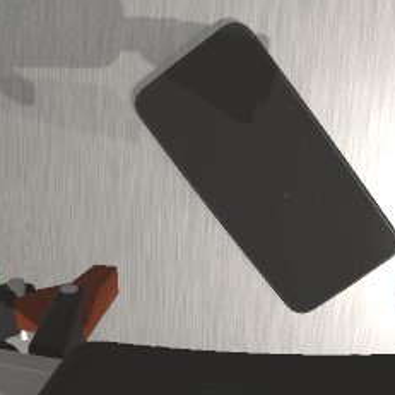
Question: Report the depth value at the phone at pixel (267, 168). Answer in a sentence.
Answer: Judging by eye, the phone at pixel (267, 168) is 241 millimeters from the camera.

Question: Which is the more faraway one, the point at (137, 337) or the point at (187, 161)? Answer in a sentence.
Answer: Of the point at (137, 337) and the point at (187, 161), the one with the larger depth is the point at (137, 337).

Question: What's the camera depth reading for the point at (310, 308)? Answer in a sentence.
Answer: Measured from the camera, the point at (310, 308) is 255 millimeters away.

